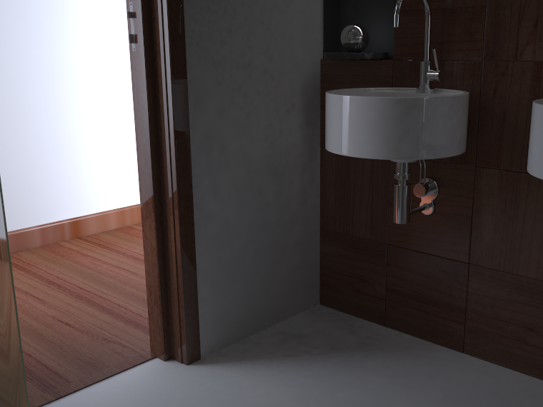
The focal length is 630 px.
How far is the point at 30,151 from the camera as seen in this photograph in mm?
3226

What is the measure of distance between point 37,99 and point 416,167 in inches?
80.1

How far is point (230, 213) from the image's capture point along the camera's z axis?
6.86ft

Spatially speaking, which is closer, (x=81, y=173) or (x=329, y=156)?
(x=329, y=156)

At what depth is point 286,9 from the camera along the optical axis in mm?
2130

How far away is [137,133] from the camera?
6.47ft

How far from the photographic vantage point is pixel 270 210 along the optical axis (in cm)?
222

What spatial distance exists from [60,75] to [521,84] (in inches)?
92.3

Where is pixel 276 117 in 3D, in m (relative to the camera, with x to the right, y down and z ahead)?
(0.02, -0.29, 2.18)

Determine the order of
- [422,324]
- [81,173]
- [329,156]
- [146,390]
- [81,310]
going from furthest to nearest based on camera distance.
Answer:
1. [81,173]
2. [81,310]
3. [329,156]
4. [422,324]
5. [146,390]

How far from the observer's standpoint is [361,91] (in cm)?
202

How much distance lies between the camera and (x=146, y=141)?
1.93 meters

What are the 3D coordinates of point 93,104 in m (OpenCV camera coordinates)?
(-0.95, -0.53, 3.44)

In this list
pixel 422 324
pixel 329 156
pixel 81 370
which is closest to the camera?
pixel 81 370

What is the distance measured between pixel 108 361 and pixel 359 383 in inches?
32.3

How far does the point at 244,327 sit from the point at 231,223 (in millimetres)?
391

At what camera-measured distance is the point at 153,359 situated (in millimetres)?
2104

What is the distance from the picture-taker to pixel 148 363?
81.8 inches

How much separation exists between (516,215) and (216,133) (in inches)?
37.3

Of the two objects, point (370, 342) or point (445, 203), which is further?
point (370, 342)

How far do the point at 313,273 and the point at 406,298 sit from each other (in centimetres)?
40

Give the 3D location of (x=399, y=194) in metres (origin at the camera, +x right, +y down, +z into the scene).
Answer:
(0.39, -0.03, 1.93)

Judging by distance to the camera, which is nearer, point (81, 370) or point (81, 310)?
point (81, 370)
